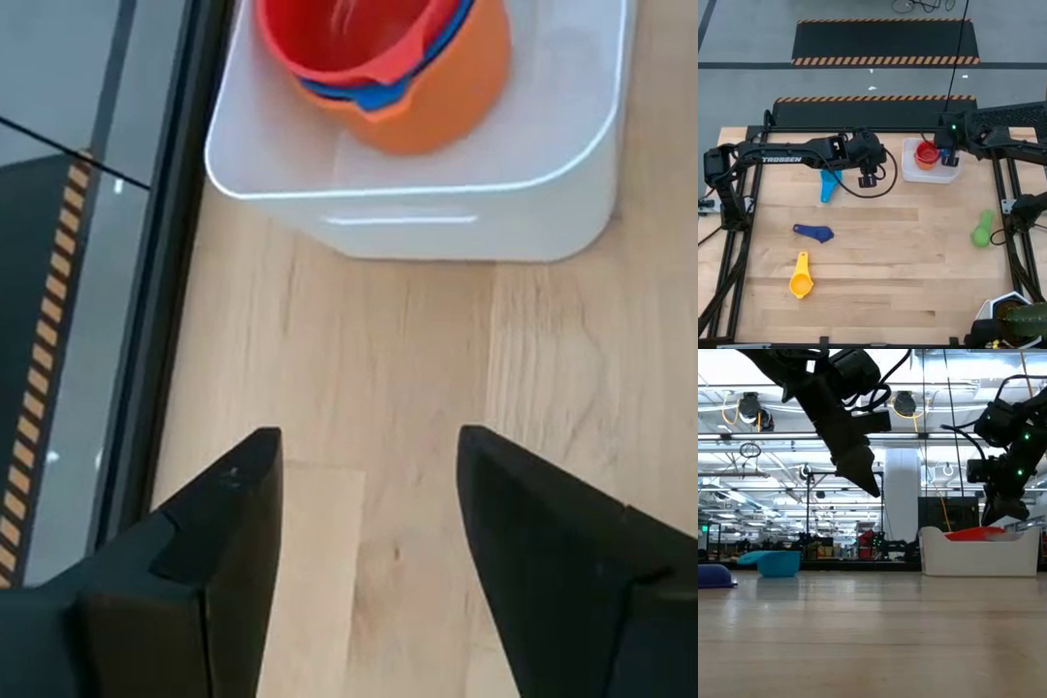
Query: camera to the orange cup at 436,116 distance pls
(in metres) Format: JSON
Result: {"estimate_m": 0.241}
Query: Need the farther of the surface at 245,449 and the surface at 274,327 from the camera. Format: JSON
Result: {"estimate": "surface at 274,327"}
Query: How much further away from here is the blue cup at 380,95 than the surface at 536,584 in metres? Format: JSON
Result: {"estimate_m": 0.144}
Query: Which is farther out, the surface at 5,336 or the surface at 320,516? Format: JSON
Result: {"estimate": "surface at 5,336"}
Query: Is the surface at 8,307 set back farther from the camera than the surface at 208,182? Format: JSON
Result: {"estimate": true}
